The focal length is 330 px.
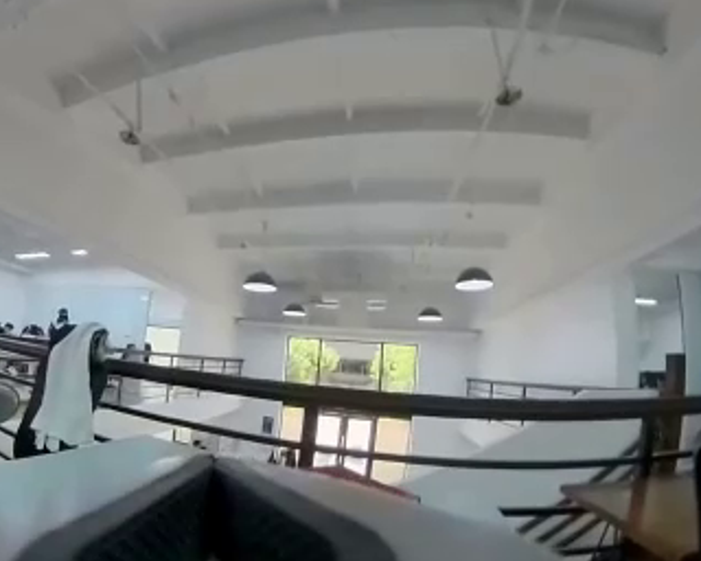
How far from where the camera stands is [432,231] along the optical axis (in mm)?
6314

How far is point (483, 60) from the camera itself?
2954 mm

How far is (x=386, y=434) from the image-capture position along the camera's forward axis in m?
7.918

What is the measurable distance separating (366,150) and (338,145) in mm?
380

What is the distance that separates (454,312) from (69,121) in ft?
24.441

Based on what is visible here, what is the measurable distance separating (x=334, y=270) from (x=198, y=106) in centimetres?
443.2

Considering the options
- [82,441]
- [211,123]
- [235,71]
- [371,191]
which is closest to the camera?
[82,441]

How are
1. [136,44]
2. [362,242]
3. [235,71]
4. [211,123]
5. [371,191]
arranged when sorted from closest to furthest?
[136,44] → [235,71] → [211,123] → [371,191] → [362,242]

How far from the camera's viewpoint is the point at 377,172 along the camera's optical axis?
482.8 cm

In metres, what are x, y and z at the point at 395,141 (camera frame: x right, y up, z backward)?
(0.610, 1.700, -4.140)

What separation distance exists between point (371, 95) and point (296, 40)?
4.014ft

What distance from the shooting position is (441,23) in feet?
7.737

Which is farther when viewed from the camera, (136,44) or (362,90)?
(362,90)

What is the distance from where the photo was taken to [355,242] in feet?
20.599

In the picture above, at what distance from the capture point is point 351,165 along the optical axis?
4626 millimetres

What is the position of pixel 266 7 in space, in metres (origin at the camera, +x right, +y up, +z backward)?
(-0.496, 2.181, -2.205)

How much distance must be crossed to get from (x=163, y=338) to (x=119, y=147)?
131.70 inches

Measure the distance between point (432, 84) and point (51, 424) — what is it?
4.053 metres

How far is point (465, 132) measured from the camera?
12.479 feet

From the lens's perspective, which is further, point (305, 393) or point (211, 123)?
point (211, 123)

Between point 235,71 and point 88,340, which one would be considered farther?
point 235,71

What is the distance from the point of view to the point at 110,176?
351.5cm

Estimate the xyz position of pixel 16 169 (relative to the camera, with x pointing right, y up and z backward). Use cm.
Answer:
(-331.4, 127.7, -220.0)
